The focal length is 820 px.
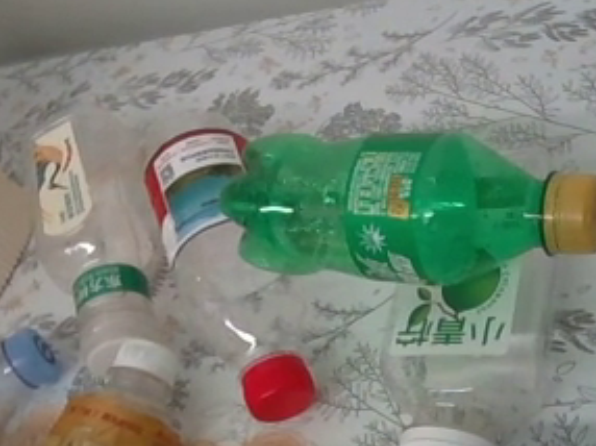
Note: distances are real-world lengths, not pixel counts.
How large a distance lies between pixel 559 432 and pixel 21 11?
1.990ft

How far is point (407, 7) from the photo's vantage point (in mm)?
545

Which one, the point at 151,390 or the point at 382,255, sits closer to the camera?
the point at 382,255

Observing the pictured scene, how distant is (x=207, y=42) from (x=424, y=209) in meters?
0.358

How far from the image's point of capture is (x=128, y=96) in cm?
62.3

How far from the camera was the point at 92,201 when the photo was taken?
463 mm

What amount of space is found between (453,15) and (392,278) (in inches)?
9.84

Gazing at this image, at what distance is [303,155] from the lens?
13.70 inches

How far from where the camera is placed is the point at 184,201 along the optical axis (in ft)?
1.368

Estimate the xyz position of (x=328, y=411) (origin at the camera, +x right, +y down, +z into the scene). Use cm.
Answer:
(1.5, 9.0, 38.4)

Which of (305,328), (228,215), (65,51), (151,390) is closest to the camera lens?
(228,215)

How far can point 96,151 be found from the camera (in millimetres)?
489

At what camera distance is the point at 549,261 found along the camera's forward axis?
0.350 metres

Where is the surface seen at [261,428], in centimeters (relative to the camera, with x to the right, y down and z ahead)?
(-1.7, 10.0, 39.6)

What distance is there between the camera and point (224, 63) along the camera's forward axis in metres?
0.596

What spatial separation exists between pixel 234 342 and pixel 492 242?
14.2 centimetres

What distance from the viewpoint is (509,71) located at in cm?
46.9

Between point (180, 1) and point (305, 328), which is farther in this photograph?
point (180, 1)

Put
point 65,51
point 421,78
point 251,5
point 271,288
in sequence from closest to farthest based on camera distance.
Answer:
1. point 271,288
2. point 421,78
3. point 251,5
4. point 65,51

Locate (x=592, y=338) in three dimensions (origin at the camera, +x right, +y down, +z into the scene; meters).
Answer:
(0.129, 0.051, 0.346)

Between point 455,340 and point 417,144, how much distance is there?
8.0cm

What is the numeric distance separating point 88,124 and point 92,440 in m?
0.209

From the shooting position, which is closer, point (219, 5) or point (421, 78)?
point (421, 78)
